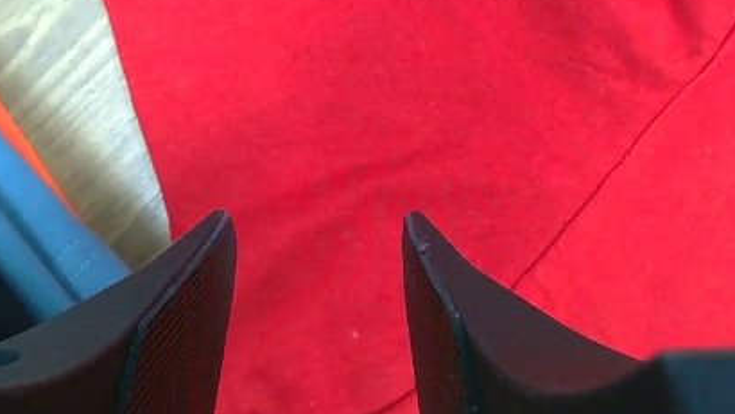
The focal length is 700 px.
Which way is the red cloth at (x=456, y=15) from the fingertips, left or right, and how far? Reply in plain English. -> Lining my fingers up with the red cloth at (x=456, y=15) takes a sideways move of 4cm right.
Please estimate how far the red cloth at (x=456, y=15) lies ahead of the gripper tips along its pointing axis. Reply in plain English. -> Measured along the approach axis, the fingertips are short of the red cloth at (x=456, y=15) by 8cm.
